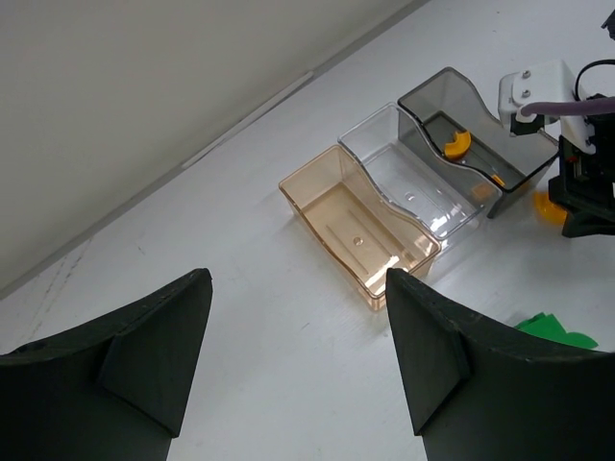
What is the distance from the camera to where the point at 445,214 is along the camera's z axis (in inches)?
16.65

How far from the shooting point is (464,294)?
0.382 meters

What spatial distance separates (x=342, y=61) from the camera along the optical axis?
55.5cm

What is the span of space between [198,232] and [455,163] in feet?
1.016

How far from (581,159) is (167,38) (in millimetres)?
415

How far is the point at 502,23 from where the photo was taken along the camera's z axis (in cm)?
53.6

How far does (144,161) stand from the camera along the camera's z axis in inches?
19.81

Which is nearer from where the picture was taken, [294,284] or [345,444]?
[345,444]

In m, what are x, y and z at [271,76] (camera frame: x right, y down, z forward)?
(-0.056, -0.229, 0.538)

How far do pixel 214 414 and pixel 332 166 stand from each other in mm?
289

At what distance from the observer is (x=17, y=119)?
0.367m

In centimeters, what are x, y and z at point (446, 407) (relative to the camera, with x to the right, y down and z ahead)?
(3.1, 3.9, 8.4)

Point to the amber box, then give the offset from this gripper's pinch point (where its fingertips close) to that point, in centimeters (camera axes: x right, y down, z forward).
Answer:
(318,206), offset (1.6, -5.2, 30.5)

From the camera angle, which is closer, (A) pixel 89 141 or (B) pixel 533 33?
(A) pixel 89 141

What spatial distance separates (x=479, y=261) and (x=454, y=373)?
34.8 centimetres

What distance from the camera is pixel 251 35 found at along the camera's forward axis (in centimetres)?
46.7

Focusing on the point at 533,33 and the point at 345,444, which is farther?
the point at 533,33

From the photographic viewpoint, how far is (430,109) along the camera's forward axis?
46.7 cm
